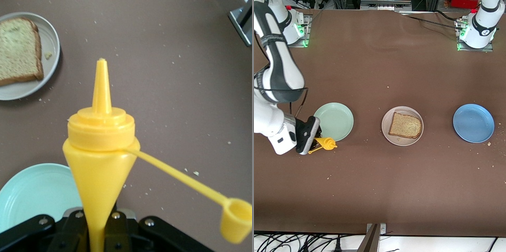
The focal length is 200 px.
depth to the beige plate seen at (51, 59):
0.415 m
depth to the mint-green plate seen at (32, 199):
0.350 m
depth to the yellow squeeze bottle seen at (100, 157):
0.102 m
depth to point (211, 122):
0.364 m
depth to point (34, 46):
0.406 m
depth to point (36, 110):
0.397 m
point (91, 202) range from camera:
0.110 m
